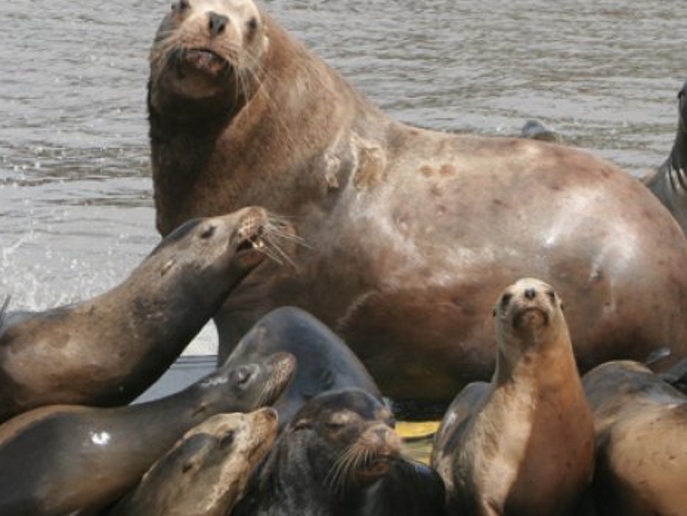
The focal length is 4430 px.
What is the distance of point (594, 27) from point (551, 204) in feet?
74.2

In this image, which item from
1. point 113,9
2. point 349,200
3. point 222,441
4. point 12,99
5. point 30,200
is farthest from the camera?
point 113,9

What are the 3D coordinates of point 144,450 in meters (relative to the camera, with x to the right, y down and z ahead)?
(-0.44, 0.42, 9.80)

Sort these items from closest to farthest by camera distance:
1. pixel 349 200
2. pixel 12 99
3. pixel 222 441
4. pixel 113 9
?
1. pixel 222 441
2. pixel 349 200
3. pixel 12 99
4. pixel 113 9

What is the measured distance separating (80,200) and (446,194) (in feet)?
43.3

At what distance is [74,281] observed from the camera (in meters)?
22.6

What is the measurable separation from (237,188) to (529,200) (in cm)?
82

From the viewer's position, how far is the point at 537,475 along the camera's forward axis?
9986mm

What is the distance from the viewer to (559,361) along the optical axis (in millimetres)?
10094

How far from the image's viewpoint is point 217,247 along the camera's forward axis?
1076cm

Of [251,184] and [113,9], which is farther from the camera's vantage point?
[113,9]

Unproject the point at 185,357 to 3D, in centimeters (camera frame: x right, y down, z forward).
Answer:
(-50, 31, 1397)

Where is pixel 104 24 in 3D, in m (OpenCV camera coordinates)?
(-1.89, -1.85, 35.07)

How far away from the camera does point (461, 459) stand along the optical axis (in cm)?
1033

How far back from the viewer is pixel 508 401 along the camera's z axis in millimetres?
10143

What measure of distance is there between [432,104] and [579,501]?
1938 centimetres

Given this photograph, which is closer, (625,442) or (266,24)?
(625,442)

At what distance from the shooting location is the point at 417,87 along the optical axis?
100ft

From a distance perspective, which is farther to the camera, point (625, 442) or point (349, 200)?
point (349, 200)

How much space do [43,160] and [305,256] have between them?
49.8 ft

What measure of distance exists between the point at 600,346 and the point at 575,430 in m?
2.19

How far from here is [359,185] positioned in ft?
41.1

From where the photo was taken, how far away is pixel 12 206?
2529 centimetres
